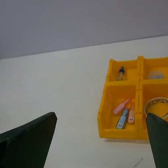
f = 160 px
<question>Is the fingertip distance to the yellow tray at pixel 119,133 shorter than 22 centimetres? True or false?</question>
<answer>false</answer>
